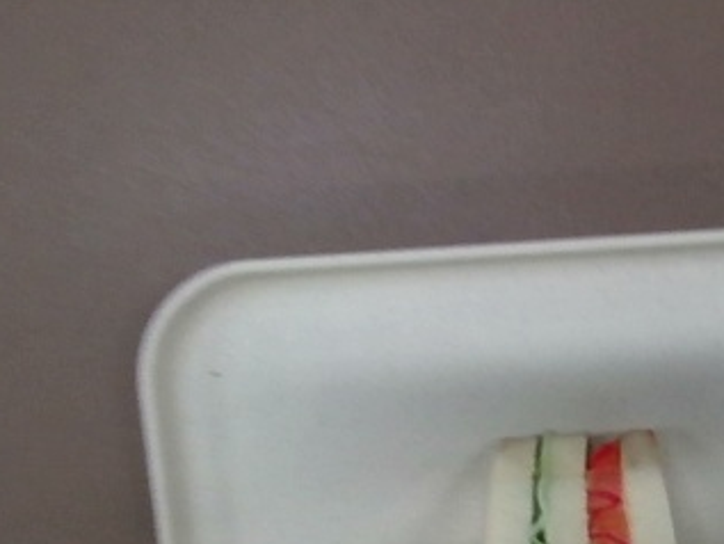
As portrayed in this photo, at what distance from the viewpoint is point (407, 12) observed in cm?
26.2

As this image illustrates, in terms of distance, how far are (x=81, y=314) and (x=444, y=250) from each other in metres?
0.109

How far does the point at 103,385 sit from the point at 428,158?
4.61 inches

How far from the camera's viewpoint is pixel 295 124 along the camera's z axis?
0.877 ft

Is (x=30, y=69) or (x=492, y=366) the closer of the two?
(x=492, y=366)

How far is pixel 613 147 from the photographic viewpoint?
25.3cm

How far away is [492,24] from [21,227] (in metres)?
0.148

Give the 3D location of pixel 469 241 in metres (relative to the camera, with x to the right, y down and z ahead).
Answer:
(0.032, -0.009, 0.260)

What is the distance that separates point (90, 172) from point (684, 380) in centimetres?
18.2

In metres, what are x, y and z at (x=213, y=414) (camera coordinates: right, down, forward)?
(-0.043, 0.043, 0.269)

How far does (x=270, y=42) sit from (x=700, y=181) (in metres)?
0.128

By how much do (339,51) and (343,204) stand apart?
4.3 centimetres

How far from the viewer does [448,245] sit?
0.856 ft

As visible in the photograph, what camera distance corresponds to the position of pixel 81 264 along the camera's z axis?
0.277 metres

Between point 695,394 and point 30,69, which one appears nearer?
point 695,394

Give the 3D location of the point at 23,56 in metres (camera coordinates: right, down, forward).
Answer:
(-0.093, -0.059, 0.279)

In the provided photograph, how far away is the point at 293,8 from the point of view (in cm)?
26.7

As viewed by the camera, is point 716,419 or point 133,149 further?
point 133,149

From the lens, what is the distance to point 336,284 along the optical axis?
0.863 ft

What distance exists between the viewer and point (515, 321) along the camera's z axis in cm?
25.6

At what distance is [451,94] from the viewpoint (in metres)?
0.260
